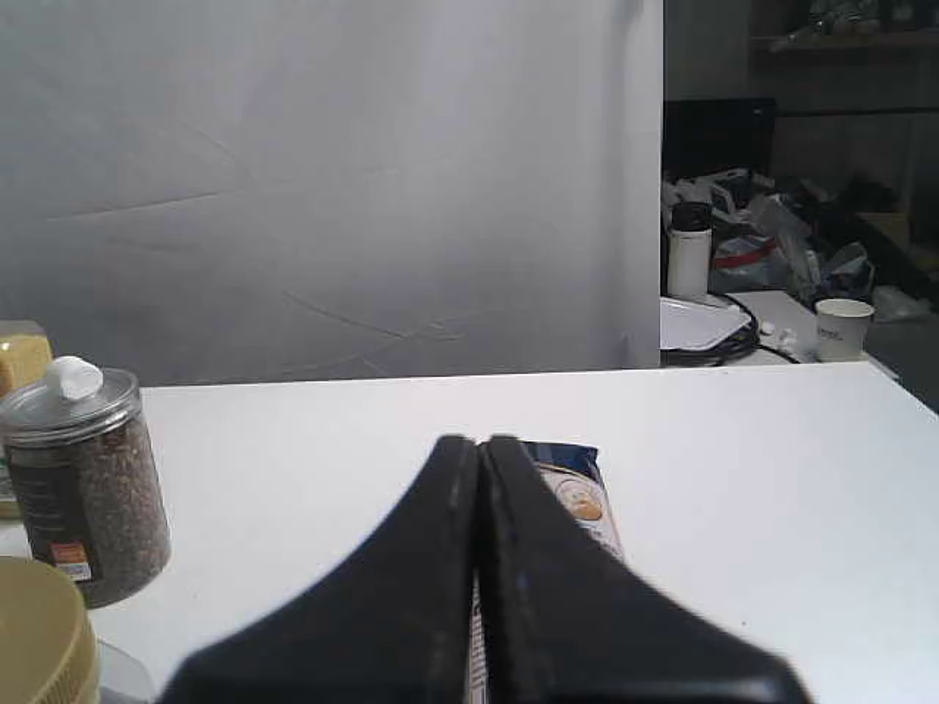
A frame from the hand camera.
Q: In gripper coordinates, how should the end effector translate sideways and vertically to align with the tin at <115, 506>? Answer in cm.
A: left by 20.1 centimetres; down by 17.1 centimetres
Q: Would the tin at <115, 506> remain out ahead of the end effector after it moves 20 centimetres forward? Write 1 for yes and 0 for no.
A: 1
